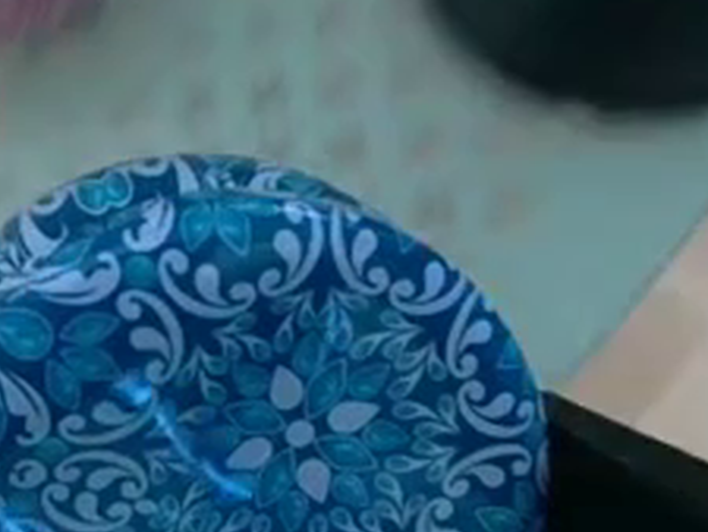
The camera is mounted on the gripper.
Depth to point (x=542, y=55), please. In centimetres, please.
16.3 centimetres, roughly.
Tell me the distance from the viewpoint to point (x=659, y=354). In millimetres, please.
Around 298 millimetres.
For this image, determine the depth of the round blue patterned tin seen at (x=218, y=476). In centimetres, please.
Around 8.8 centimetres.
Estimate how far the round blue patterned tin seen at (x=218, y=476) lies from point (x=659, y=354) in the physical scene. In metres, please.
They're about 0.229 metres apart.
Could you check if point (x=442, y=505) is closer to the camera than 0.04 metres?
No
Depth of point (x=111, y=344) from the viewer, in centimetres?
It's about 8.3 centimetres away.
